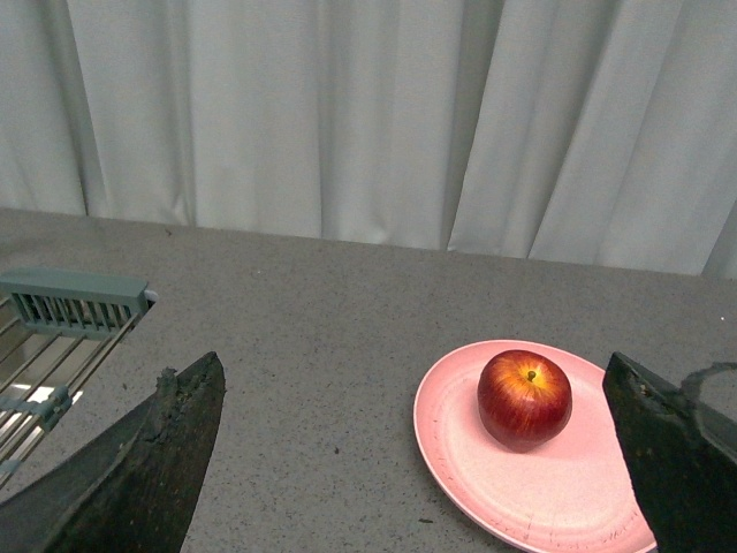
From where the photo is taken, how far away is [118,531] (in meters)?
0.065

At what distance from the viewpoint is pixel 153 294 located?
0.595m

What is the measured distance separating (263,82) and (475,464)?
0.530 meters

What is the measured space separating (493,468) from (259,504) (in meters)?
0.198

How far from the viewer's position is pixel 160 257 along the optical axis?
0.666 metres

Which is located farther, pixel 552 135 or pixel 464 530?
pixel 552 135

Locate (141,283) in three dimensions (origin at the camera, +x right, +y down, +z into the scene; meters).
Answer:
(-0.298, 0.001, 0.602)

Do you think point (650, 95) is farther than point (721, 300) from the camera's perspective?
No

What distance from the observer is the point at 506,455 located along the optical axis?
406mm

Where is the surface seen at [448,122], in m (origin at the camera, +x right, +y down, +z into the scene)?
(0.109, -0.216, 0.617)

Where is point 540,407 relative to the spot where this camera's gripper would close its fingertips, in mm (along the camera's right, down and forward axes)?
(130, 82, 269)

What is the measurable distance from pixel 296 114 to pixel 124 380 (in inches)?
15.70

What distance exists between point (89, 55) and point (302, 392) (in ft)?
1.750

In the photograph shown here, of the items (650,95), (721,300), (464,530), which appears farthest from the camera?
(721,300)

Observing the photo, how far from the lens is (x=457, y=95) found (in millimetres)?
608

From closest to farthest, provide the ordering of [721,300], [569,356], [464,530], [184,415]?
[184,415], [464,530], [569,356], [721,300]

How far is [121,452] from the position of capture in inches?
2.68

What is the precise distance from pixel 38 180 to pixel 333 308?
1.791 feet

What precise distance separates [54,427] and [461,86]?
0.598 meters

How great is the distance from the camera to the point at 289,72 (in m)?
0.601

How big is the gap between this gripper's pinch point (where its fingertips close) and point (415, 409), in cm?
32.9

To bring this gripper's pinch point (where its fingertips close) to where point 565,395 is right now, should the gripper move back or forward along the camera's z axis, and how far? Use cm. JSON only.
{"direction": "forward", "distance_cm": 28.0}

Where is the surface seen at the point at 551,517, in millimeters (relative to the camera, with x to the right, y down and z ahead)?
(146, 186, 362)

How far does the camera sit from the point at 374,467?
39.7cm

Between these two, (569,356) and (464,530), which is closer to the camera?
(464,530)

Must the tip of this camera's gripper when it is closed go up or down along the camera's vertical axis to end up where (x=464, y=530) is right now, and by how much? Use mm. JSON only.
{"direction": "down", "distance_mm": 173}

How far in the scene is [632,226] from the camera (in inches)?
26.58
